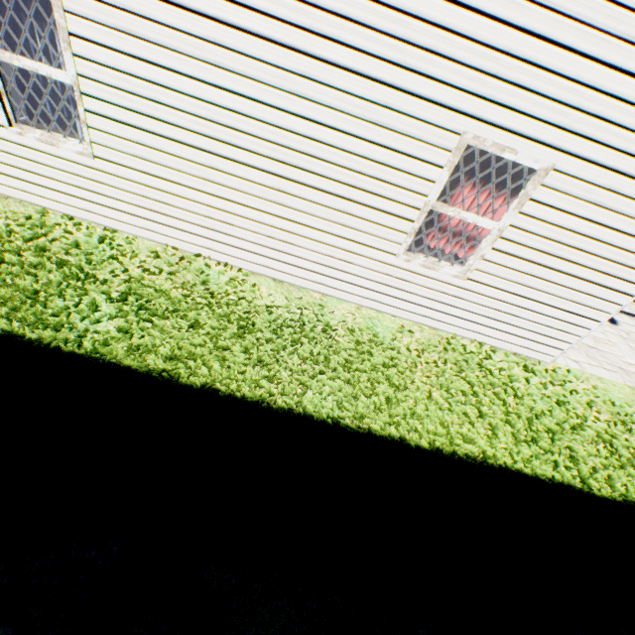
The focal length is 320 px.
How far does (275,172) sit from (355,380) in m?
2.65

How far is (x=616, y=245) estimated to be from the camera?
376cm

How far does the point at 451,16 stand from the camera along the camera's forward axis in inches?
105

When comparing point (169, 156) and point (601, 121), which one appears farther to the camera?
point (169, 156)

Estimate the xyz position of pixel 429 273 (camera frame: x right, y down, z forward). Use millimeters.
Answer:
(1535, -607, 4367)

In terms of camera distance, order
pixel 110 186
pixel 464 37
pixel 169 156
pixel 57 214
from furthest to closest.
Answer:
pixel 57 214, pixel 110 186, pixel 169 156, pixel 464 37

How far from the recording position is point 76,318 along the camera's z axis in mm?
3291

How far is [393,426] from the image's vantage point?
3.45m

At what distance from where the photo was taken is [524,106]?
3.00 metres

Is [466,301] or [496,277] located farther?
[466,301]

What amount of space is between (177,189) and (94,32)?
1527 mm

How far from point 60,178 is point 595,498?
7549 mm

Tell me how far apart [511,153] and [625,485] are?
13.4 feet

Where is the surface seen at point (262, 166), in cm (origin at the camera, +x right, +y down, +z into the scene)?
(-64, -176, 370)

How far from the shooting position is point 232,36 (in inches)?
116

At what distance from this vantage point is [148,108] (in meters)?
3.45

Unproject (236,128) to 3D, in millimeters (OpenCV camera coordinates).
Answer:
(-883, -2064, 3467)

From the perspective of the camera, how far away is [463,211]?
12.3 ft

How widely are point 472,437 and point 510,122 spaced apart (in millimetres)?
3369

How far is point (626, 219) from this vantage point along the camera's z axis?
11.7ft

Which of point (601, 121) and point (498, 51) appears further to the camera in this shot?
point (601, 121)

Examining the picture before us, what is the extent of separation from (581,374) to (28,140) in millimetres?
8659

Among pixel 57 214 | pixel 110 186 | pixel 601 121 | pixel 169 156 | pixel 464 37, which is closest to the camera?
pixel 464 37
